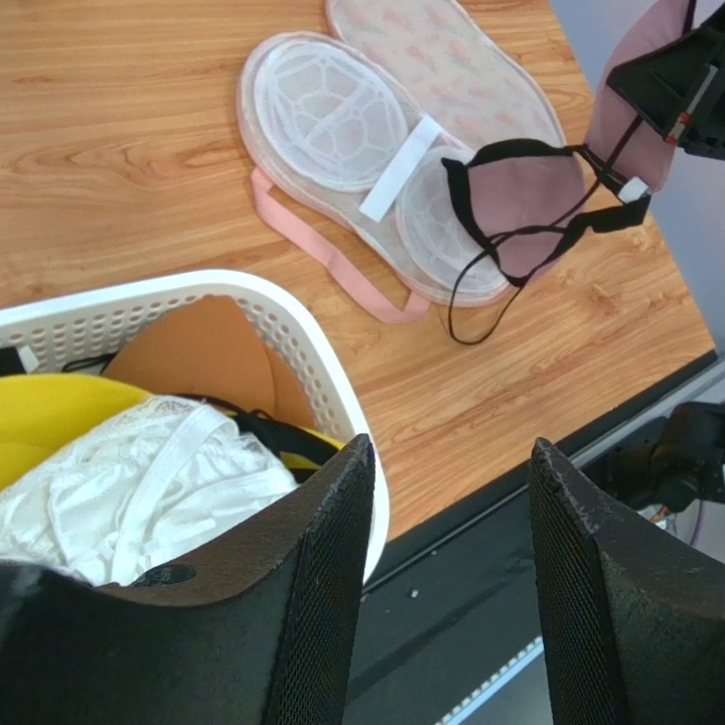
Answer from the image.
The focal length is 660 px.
With the gripper held still, would the bra at [526, 195] need to move right to line up with it?
=> No.
In relation to the basket at [334, 390], is the bra at [526, 195] right or left in the image?
=> right
For moving the bra at [526, 195] to the basket at [334, 390], state the direction in the image: up or down.
=> down
Say the robot moves its gripper 10 cm forward in the direction it's pointing. Would the fingertips end up past where they'd be level with the basket at [334, 390]?
=> No.
Does pushing the gripper 20 cm ahead make its fingertips overshoot the bra at [526, 195]?
=> No.
